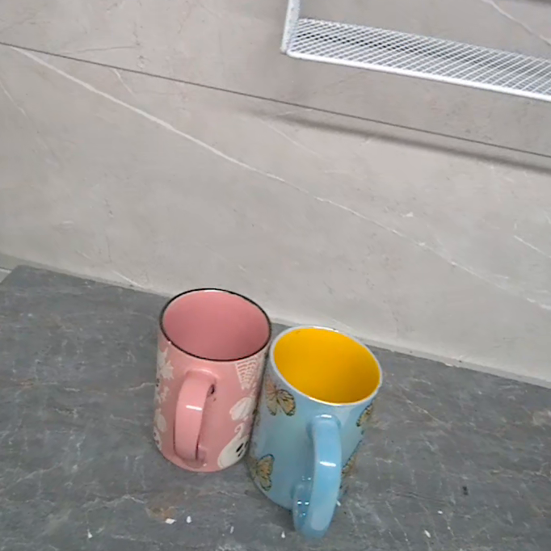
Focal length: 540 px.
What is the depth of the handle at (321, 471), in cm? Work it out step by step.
True size ≈ 7.8 cm
Edge pixels: (311, 537), (331, 416)
Apparent size = √((331 − 311)² + (537 − 416)²) = 123 px
Depth = focal length × true size ÷ apparent size = 540 × 7.8 ÷ 123 = 34.2 cm
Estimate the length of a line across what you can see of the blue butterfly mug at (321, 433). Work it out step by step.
True size ≈ 7.7 cm
Edge pixels: (256, 415), (358, 444)
Apparent size = √((358 − 256)² + (444 − 415)²) = 106 px
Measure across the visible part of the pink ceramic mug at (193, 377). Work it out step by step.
True size ≈ 7.7 cm
Edge pixels: (157, 369), (258, 391)
Apparent size = √((258 − 157)² + (391 − 369)²) = 103 px
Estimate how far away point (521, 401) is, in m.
0.59
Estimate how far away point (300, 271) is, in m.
0.63
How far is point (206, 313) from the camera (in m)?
0.45
